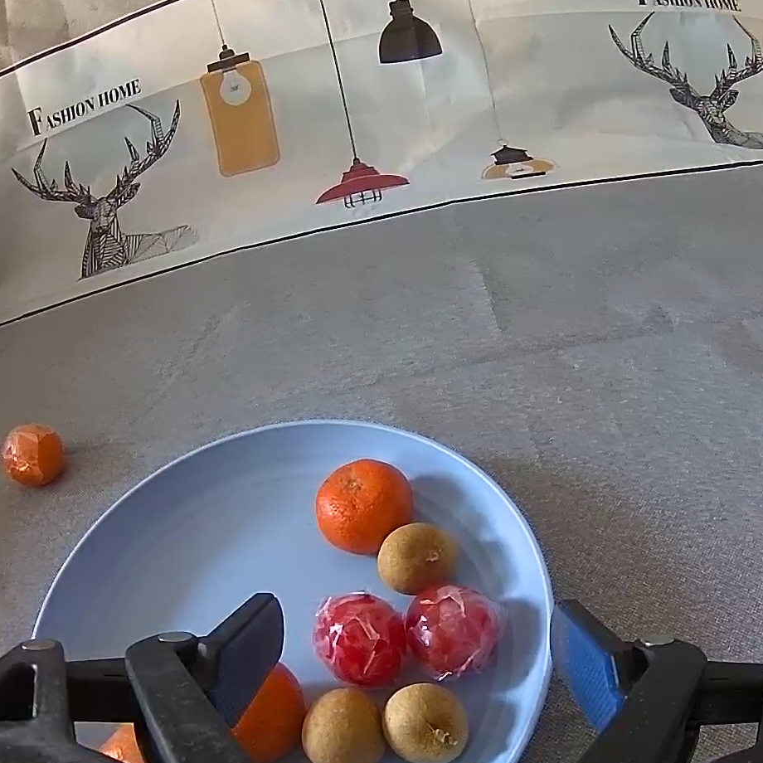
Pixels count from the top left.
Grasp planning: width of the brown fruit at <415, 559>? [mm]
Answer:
26 millimetres
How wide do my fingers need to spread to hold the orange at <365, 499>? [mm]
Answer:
37 millimetres
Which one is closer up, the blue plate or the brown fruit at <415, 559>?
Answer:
the brown fruit
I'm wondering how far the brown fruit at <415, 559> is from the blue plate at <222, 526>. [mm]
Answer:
94 millimetres
